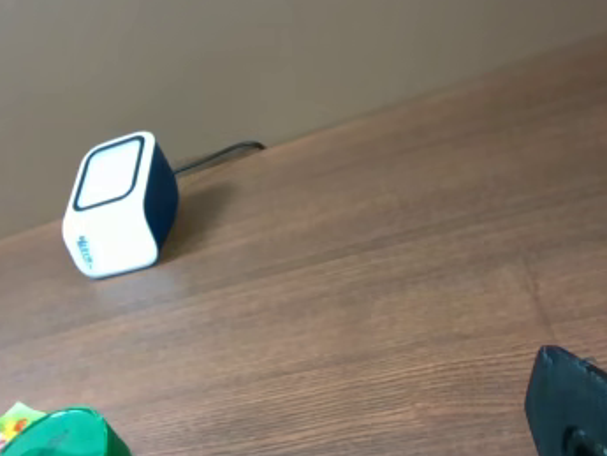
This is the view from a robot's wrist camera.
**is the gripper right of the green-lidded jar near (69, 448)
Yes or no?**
yes

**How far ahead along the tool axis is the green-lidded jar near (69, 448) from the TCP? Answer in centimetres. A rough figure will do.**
approximately 9 centimetres

